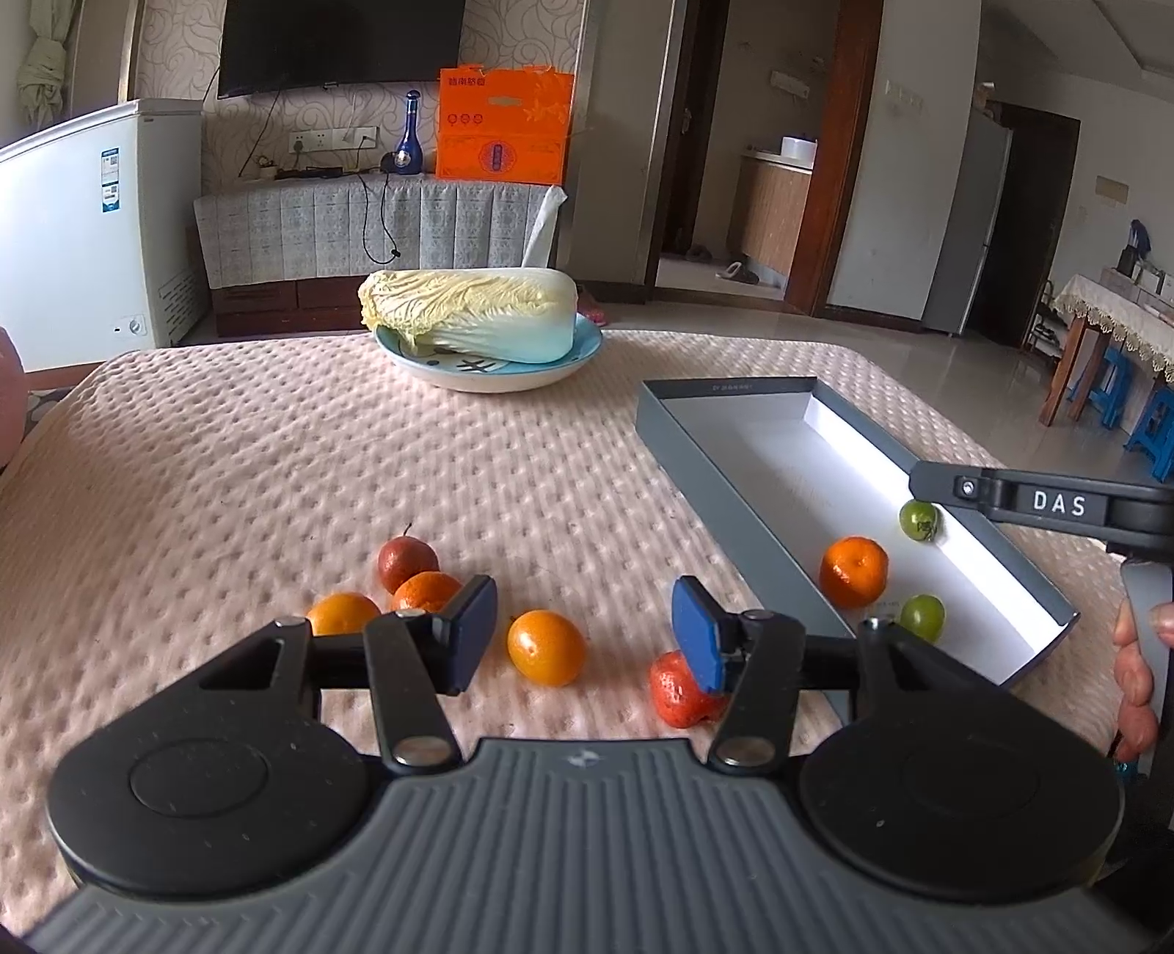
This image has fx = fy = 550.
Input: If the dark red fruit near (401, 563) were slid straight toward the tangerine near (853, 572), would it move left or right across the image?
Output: right
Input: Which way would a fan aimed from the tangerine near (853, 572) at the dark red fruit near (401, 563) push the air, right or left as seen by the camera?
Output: left
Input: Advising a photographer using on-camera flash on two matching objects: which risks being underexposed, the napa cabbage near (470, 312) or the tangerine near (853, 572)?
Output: the napa cabbage
